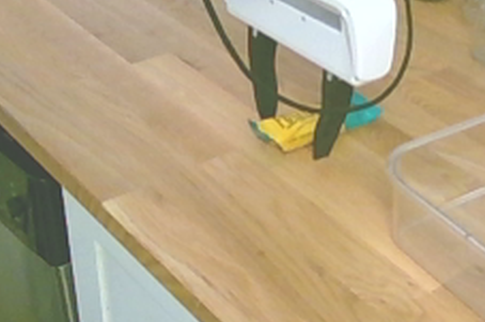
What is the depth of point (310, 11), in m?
0.710
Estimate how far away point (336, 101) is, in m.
0.740
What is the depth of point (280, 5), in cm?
73.6
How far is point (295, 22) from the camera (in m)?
0.727
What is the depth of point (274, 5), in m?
0.743
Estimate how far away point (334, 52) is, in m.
0.699
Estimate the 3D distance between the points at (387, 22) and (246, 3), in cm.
16.1
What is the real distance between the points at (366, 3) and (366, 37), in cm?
2.6
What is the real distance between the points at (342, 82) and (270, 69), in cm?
11.0
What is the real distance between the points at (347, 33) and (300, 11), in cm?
6.3
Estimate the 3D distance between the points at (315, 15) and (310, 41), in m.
0.023
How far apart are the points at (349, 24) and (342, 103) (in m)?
0.099
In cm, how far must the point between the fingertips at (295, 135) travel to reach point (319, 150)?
5.0
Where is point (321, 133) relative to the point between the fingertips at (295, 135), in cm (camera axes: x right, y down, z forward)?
2.6, 0.2, -5.2
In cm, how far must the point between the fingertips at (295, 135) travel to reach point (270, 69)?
6.8
